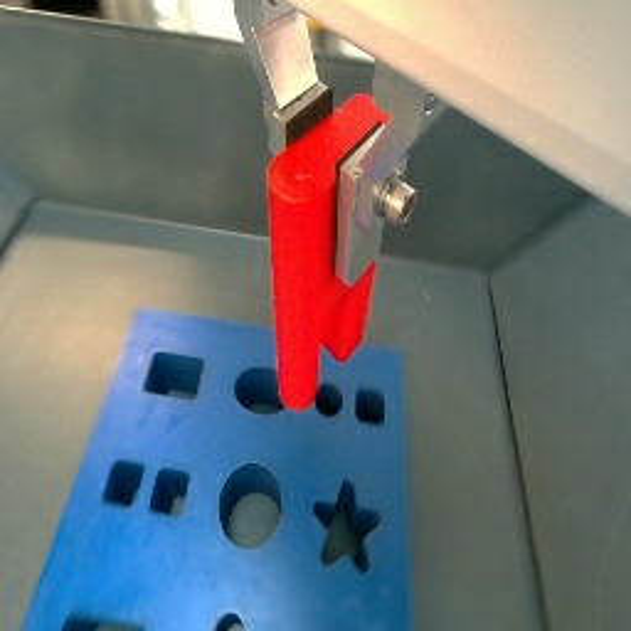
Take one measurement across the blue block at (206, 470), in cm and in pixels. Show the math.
Real size ≈ 22.8 cm
Edge pixels: (80, 470), (405, 470)
Apparent size = 405 - 80 = 325 px
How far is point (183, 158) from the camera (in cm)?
40.0
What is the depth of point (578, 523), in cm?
28.3
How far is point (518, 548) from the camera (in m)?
0.30
